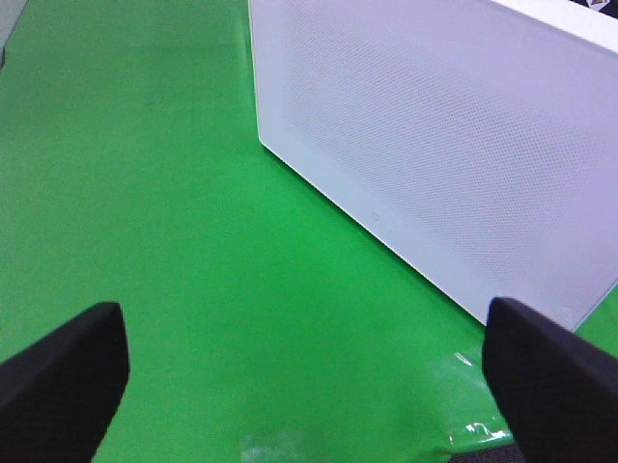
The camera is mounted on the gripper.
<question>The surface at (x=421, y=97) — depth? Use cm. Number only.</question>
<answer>32.1</answer>
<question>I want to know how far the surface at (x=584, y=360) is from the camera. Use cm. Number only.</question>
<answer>8.7</answer>
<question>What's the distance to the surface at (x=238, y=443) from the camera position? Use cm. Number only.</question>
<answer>34.9</answer>
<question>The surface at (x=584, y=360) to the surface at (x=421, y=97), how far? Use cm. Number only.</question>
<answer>25.7</answer>
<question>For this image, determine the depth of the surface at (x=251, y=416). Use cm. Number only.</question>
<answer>36.2</answer>
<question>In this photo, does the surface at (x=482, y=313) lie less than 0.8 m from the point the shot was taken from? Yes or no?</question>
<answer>Yes.</answer>
